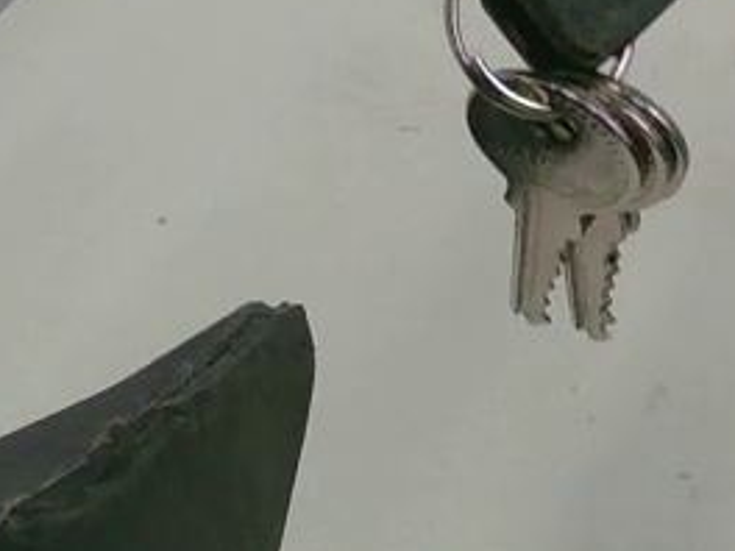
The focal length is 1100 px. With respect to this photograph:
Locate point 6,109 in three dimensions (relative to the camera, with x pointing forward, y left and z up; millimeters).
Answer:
(658, 203, 96)

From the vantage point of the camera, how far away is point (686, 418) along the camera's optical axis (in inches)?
18.42

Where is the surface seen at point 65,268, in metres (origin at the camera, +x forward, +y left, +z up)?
(0.579, 0.149, 0.005)

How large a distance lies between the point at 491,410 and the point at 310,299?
109 mm

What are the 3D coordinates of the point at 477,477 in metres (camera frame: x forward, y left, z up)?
(0.472, -0.048, -0.086)

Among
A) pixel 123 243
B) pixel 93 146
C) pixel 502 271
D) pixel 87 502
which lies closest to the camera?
pixel 87 502

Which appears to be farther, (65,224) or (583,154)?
(65,224)

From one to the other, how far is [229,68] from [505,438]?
0.291 m

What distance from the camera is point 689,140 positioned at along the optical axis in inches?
21.92

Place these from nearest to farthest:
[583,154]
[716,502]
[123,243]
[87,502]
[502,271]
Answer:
1. [87,502]
2. [583,154]
3. [716,502]
4. [502,271]
5. [123,243]

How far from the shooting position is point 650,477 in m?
0.456

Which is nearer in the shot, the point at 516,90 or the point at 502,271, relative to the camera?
the point at 516,90

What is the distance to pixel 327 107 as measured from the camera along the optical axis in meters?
0.617

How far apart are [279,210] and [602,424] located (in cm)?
20.6

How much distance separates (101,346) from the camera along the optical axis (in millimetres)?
547

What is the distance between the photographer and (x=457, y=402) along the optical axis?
0.494m

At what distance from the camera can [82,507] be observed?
0.087 meters

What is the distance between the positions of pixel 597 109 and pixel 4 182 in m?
0.562

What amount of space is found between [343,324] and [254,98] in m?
0.166

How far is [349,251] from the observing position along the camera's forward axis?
1.820ft

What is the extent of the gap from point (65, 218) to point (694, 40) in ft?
1.168

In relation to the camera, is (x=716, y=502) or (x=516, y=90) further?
(x=716, y=502)

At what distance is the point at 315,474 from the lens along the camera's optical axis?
0.487m
